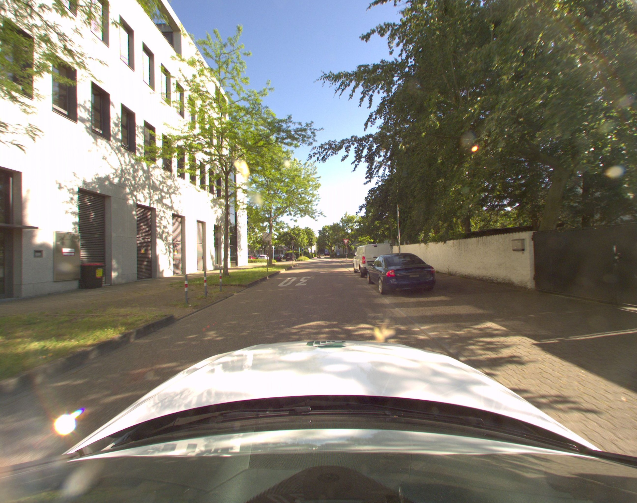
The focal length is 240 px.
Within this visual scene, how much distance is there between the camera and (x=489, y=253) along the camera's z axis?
9.21 meters

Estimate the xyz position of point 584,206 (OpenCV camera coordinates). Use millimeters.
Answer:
(9384, -1549, 8553)

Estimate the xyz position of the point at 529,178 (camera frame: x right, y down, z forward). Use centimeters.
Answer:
(718, -244, 828)

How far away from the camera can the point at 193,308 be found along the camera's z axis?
7.01 meters

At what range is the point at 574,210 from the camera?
869cm

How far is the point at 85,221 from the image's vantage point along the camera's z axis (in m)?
10.6

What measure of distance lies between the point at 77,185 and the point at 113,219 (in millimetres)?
2045

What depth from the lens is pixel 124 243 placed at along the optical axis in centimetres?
1220

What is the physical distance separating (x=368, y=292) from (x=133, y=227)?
502 inches

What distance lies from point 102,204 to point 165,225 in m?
4.01

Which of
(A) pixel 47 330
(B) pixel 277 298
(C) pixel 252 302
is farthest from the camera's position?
(B) pixel 277 298

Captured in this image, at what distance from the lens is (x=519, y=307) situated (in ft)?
18.7

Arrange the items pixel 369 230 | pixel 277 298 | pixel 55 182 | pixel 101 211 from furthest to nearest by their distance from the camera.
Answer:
pixel 369 230, pixel 101 211, pixel 55 182, pixel 277 298

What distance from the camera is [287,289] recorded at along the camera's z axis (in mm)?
10150

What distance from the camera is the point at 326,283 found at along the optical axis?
11.5 metres

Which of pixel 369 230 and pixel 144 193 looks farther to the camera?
pixel 369 230

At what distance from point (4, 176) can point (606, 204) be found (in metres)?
20.6

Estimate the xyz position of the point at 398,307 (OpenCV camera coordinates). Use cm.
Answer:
(206, 155, 649)

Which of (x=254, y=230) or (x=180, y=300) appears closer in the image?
(x=180, y=300)

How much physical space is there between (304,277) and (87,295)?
9.63m

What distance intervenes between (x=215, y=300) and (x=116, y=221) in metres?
7.94

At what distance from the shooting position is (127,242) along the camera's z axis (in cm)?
1239

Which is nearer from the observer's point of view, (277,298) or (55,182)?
(277,298)
